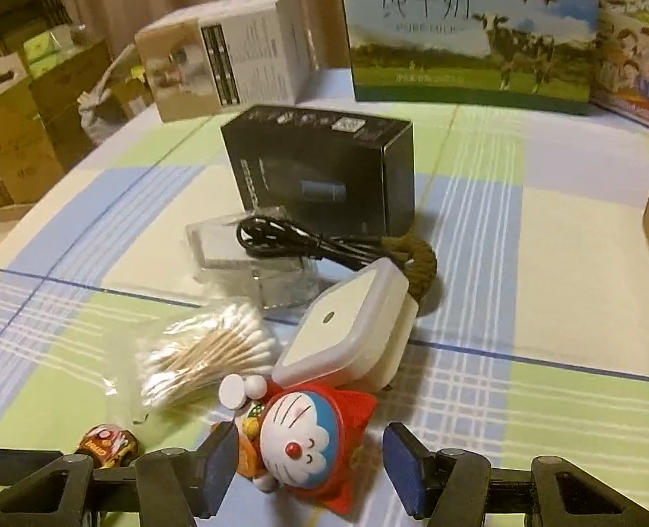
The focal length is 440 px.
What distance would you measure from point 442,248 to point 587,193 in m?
0.15

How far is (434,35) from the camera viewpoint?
42.7cm

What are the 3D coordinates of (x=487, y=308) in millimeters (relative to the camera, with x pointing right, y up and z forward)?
(97, -25, 250)

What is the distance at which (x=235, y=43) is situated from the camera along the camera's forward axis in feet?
1.54

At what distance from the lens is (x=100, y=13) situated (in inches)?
57.27

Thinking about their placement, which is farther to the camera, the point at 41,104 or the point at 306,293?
the point at 41,104

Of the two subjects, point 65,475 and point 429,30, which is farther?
point 429,30

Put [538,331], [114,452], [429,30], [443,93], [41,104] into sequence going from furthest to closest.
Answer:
[41,104]
[443,93]
[429,30]
[538,331]
[114,452]

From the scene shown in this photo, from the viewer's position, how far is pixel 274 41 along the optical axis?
0.46 metres

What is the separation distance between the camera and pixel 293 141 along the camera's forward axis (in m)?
0.28

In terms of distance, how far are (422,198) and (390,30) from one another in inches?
8.80

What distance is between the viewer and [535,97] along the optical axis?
0.44 metres

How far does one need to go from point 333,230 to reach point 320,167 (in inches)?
1.95

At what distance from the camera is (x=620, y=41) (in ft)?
1.27

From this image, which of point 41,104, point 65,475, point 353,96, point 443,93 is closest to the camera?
point 65,475

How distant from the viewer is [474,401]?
20.6 centimetres

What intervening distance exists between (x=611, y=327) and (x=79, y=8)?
2058mm

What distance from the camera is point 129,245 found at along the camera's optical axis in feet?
1.15

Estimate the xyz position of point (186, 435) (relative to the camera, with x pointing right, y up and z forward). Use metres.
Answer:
(-0.072, -0.088, 0.211)

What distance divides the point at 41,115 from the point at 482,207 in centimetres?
108.6

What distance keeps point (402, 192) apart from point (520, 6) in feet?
0.95

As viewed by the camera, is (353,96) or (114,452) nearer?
(114,452)

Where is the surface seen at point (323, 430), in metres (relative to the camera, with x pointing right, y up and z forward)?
(0.000, -0.062, 0.158)
